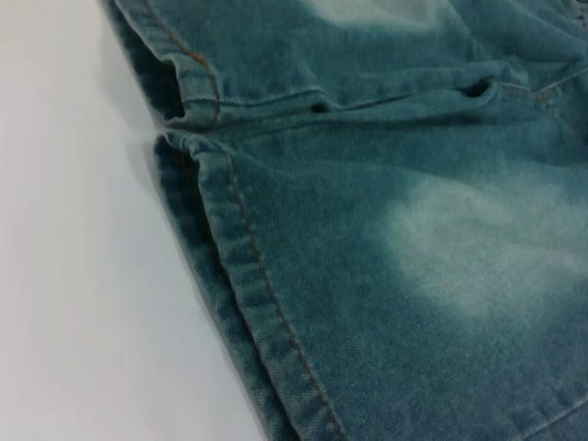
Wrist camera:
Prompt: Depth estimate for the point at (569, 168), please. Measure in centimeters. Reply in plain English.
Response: The point at (569, 168) appears at a camera distance of 37.4 centimeters.

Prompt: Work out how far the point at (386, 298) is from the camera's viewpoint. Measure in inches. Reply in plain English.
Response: From where the picture was taken, the point at (386, 298) is about 9.7 inches away.

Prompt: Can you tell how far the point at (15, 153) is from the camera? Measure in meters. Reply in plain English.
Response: The point at (15, 153) lies at roughly 0.203 meters from the camera.

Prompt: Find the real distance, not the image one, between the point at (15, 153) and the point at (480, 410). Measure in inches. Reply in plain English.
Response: A straight line from the point at (15, 153) to the point at (480, 410) would be 8.4 inches long.

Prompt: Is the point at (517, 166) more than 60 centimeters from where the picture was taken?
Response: no

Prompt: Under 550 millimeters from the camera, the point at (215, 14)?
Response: yes

